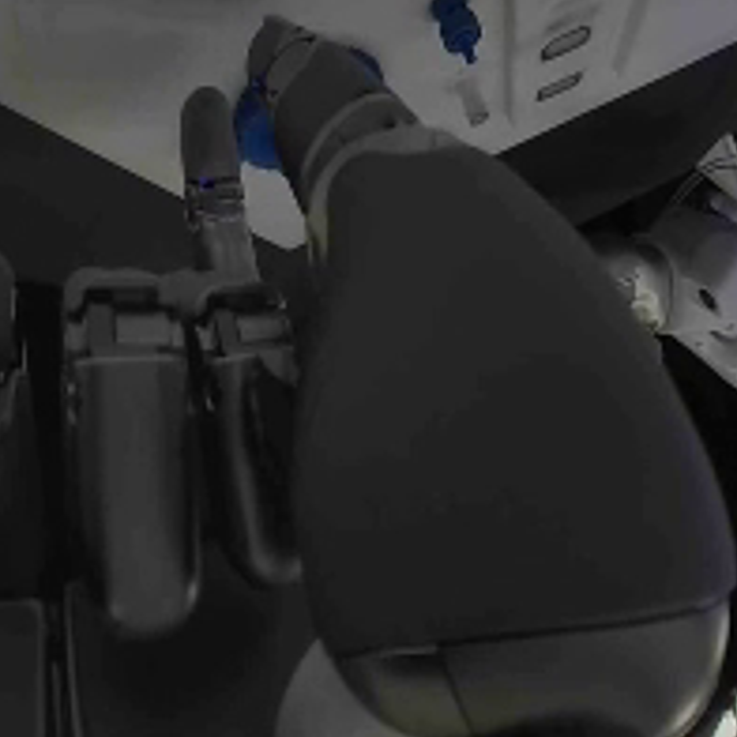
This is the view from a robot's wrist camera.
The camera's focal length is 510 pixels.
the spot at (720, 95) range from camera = 34.9 cm
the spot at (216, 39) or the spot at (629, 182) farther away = the spot at (629, 182)
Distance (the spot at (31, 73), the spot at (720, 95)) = 48.5 cm
